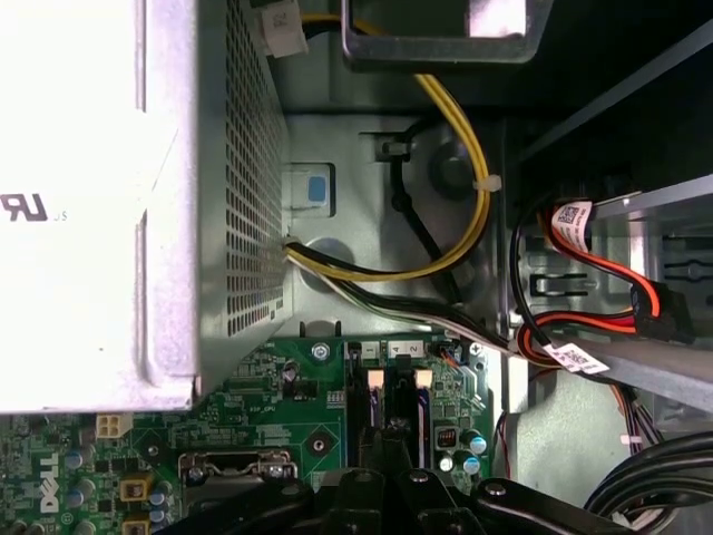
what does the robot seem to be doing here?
it seems to be working on the memory sticks inside an open computer, maybe removing or fitting one.
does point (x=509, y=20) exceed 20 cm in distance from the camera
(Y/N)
N
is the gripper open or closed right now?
it looks closed or nearly closed, with its dark fingers close together.
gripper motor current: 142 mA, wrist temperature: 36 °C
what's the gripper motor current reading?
142 mA
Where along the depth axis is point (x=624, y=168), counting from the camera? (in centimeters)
13.8 cm
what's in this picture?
it's the inside of an opened desktop computer, with a big metal box on the left, a green circuit board at the bottom, bundles of coloured cables, and a dark gripper reaching in from the bottom edge.
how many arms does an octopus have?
eight
